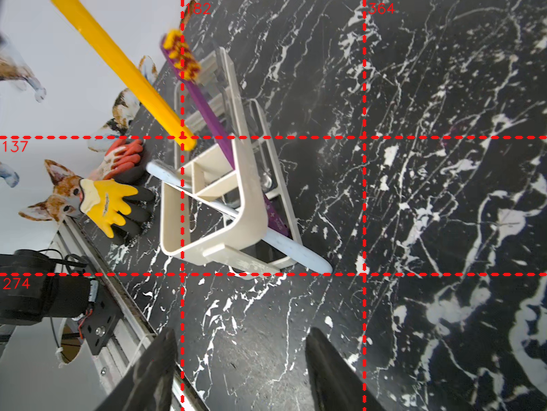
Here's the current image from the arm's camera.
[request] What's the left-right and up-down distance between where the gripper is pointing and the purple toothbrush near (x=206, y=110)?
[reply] left 2.5 cm, up 7.2 cm
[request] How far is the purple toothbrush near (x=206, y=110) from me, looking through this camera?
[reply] about 16.2 cm
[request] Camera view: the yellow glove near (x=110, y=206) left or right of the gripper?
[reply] left
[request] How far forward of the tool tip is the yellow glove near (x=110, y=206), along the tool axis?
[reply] about 32.4 cm
